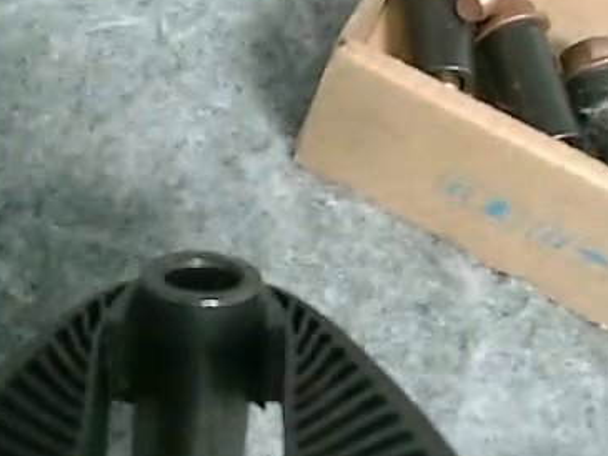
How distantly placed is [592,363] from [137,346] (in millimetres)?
113

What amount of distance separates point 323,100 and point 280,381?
65 mm

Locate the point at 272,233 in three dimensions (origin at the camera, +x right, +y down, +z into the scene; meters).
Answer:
(-0.007, 0.001, 0.178)

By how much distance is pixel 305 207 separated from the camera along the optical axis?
0.599ft

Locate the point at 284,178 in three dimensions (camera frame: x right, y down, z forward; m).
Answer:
(-0.005, -0.012, 0.184)

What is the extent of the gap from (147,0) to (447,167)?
0.310 ft

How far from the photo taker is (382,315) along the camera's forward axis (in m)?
0.18

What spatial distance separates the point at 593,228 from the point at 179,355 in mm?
87

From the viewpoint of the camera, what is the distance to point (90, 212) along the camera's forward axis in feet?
0.56

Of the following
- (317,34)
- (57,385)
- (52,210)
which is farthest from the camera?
(317,34)

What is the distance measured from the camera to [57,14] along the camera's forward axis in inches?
7.45

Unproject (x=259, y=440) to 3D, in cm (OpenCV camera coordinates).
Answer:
(-1.0, 4.5, 16.3)

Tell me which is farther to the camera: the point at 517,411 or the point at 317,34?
the point at 317,34

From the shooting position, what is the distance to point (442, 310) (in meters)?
0.18

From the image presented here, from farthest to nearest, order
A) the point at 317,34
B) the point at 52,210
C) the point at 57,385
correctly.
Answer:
the point at 317,34 > the point at 52,210 > the point at 57,385

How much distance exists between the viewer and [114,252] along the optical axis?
170 mm

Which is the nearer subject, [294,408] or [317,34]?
[294,408]

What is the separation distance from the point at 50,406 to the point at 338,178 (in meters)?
0.10

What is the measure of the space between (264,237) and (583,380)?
3.09 inches

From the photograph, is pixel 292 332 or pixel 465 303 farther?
pixel 465 303

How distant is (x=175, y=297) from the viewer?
0.362ft

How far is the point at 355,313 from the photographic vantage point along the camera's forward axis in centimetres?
17.5

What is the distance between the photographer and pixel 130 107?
0.18m
